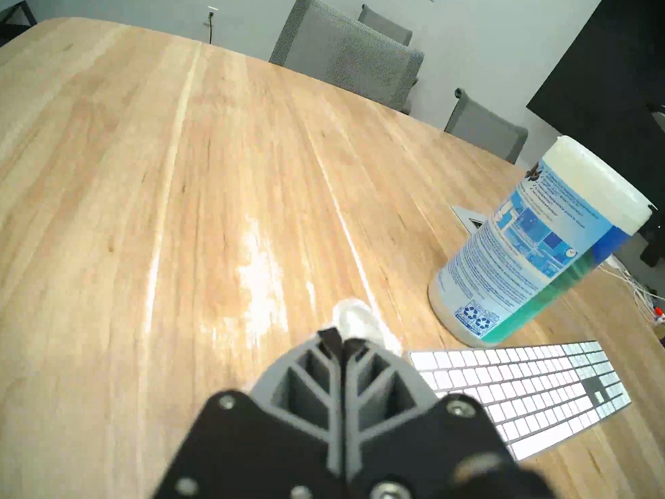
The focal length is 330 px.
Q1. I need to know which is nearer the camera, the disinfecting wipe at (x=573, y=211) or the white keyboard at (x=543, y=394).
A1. Going with the disinfecting wipe.

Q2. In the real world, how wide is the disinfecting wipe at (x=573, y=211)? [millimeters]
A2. 95 millimetres or so.

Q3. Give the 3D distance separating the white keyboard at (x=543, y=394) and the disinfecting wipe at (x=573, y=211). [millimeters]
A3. Looks like 212 millimetres.

